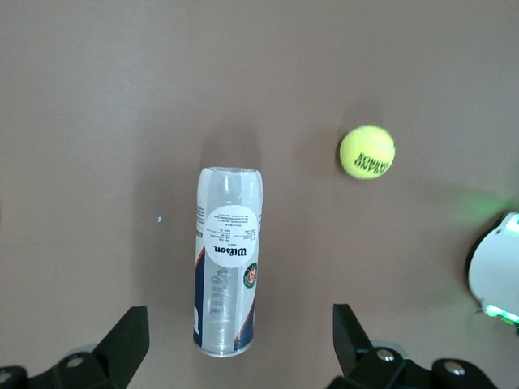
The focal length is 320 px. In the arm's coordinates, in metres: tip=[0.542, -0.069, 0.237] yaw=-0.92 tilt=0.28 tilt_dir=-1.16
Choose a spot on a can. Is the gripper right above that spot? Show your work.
Can: at (229, 194)
Going straight down, the gripper lands at: (204, 221)
Gap right in the picture ≈ 0.027 m
Gap up in the picture ≈ 0.031 m
Picture right, in the arm's axes = (cos(yaw), sin(yaw)) = (cos(-0.92), sin(-0.92)) = (0.606, -0.796)
Picture up, in the arm's axes = (-sin(yaw), cos(yaw)) = (0.796, 0.606)
Move = gap right * picture right + gap up * picture up = 0.027 * (0.606, -0.796) + 0.031 * (0.796, 0.606) = (0.041, -0.003) m
Goal = tip + move = (0.542, -0.069) + (0.041, -0.003) = (0.583, -0.072) m
Length of the move = sqrt(0.041^2 + (-0.003)^2) = 0.041 m
Lined up (within 0.02 m)? 0.041 >= 0.02, so no
